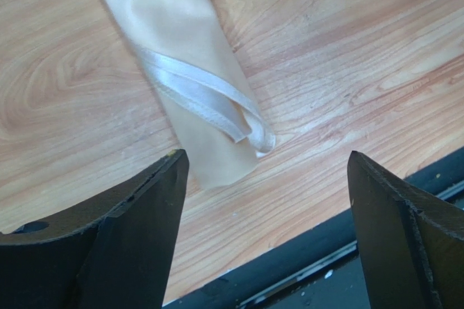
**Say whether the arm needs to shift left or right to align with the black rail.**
Right

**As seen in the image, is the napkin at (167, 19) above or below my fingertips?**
Above

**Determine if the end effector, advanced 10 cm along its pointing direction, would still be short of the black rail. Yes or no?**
No

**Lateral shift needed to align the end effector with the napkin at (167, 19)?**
5.9 cm left

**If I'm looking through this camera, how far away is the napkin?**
21.0 cm

